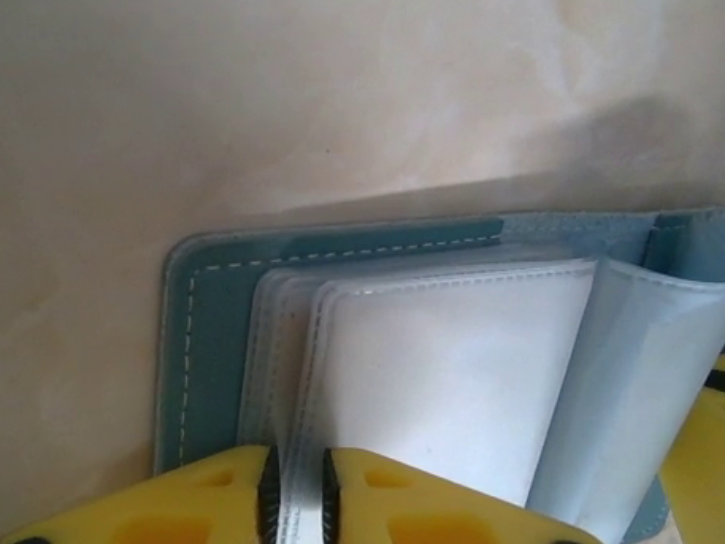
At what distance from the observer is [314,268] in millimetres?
87

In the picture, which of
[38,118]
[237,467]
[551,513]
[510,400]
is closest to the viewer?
[38,118]

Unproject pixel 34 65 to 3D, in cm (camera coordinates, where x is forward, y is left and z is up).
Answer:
(5.8, 3.3, 2.0)

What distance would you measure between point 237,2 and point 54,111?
0.024m

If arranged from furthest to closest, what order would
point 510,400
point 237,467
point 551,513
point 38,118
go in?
point 551,513 > point 510,400 > point 237,467 > point 38,118

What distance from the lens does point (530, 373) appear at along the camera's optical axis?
4.63 inches

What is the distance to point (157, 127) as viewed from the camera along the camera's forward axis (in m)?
0.068

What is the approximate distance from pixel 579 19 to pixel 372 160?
0.044 m

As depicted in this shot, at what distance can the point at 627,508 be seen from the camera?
146 millimetres

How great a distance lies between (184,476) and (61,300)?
2.7 cm

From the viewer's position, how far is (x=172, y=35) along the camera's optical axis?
0.065 meters

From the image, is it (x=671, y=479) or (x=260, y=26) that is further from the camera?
(x=671, y=479)

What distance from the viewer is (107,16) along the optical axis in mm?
60

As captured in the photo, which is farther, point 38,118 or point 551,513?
point 551,513

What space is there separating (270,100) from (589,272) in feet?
0.223

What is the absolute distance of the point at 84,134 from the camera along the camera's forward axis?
0.209 ft

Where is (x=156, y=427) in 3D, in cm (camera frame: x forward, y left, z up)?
(8.5, 2.9, -2.2)

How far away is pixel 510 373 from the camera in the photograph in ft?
0.371

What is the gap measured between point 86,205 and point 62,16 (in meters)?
0.020

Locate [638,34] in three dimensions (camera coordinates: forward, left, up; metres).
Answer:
(0.114, -0.049, 0.042)

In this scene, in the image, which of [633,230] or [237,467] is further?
[633,230]

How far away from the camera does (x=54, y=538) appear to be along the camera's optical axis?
62 mm
